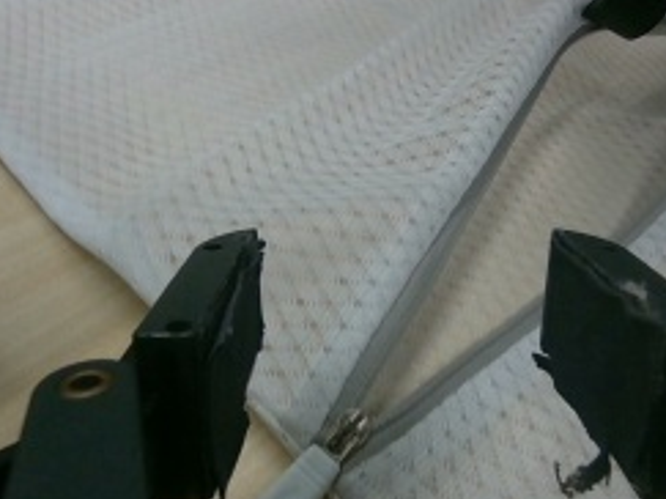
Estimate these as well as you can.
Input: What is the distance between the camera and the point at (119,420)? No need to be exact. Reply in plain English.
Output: I'd estimate 0.06 m.
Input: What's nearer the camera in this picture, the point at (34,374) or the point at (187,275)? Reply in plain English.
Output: The point at (187,275) is closest.
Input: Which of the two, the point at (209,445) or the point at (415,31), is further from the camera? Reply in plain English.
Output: The point at (415,31) sits farther back.
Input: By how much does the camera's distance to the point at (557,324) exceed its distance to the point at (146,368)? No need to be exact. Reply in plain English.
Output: It's 0.02 m deeper.
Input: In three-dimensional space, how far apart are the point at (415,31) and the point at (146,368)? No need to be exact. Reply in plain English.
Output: Around 0.24 m, point to point.
